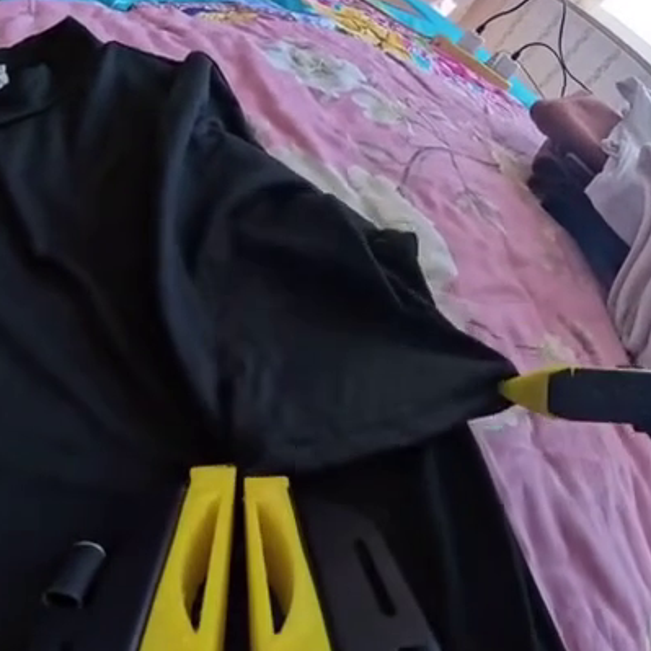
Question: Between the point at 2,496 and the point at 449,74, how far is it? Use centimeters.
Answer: 108.2

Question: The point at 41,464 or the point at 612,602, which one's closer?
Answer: point at 41,464

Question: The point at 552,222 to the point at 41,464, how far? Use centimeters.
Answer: 68.0

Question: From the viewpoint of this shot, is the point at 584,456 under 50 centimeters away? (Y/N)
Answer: Y.

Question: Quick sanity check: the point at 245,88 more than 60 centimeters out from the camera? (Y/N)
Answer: N.

